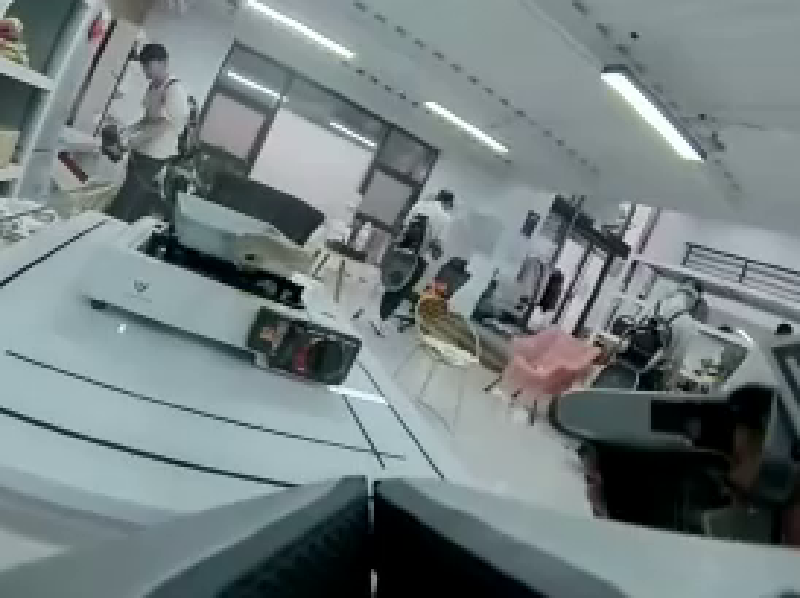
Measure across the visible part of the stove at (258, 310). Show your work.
Real size ≈ 32.3 cm
Edges: (95, 252), (356, 345)
Apparent size = √((356 - 95)² + (345 - 252)²) = 277 px
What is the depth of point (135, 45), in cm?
366.9
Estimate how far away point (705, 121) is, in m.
2.93
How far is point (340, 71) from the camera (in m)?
4.80
